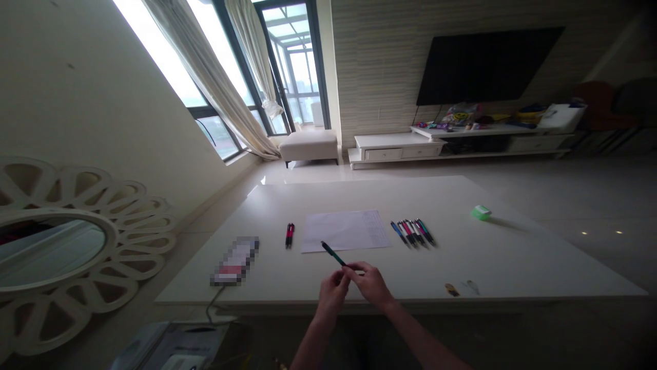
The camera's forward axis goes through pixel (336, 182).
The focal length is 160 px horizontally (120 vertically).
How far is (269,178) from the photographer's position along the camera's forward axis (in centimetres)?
249.9

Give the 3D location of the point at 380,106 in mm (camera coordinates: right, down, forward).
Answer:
(507, -1164, 1885)

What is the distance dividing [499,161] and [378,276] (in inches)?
81.72

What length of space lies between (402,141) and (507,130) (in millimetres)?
1042

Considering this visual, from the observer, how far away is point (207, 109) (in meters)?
1.59

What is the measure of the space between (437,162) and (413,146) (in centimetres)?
38.6

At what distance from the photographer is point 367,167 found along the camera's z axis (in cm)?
201.3

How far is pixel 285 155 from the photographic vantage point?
77.84 inches

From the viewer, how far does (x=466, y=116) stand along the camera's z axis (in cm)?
177.2

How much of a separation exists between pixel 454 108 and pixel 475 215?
6.359 ft

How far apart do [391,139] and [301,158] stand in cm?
113.1

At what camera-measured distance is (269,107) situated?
2349mm

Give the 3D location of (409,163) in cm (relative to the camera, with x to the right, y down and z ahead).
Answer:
(89.9, -30.5, 201.1)

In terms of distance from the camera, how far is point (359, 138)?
1992 mm

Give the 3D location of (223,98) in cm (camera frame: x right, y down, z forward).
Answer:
(-106.9, -104.8, 153.0)

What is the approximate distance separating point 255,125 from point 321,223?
185.7cm

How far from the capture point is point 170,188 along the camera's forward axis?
1133 mm

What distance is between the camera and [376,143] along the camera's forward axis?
179.7cm
